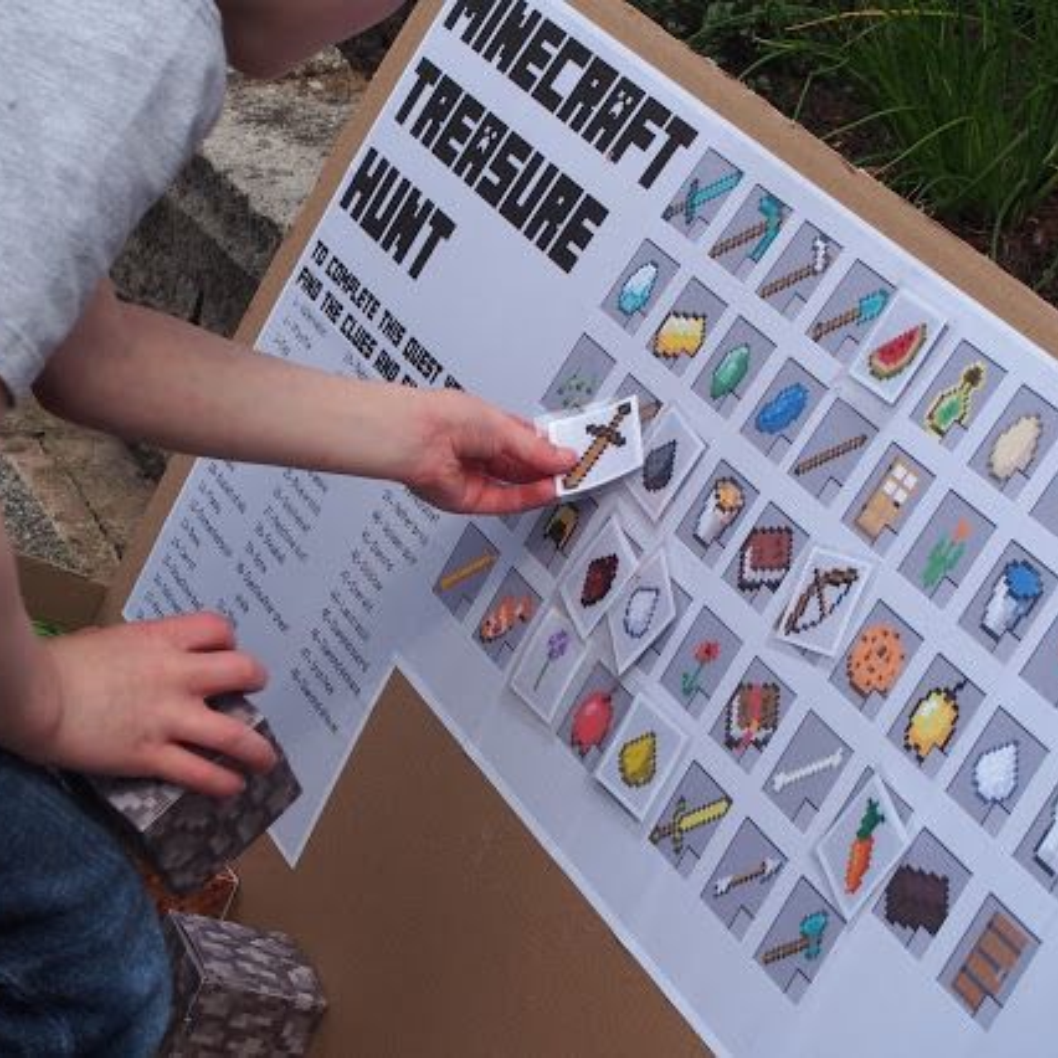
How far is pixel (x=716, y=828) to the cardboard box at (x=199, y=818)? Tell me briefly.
Around 0.26 metres.
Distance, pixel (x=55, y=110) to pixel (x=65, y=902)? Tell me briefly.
About 0.42 metres.
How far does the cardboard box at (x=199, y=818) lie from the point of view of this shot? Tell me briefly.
About 1.73 metres.
